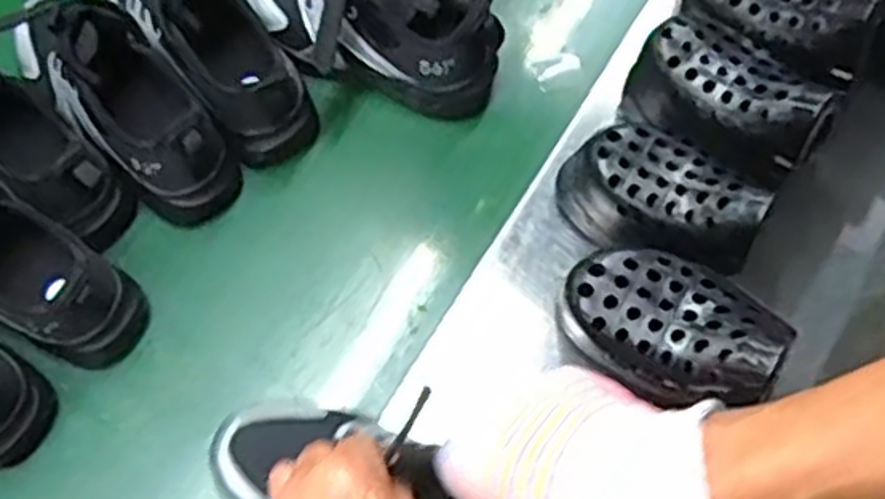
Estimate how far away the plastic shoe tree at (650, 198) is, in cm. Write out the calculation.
Endpoints: (565, 161), (747, 253)
True size ≈ 13.4 cm
Size in pixels = √((747 − 565)² + (253 − 161)²) = 204 px
Focal length ≈ 920 px
Distance from the camera = focal length × true size ÷ size in pixels = 920 × 13.4 ÷ 204 = 60.4 cm
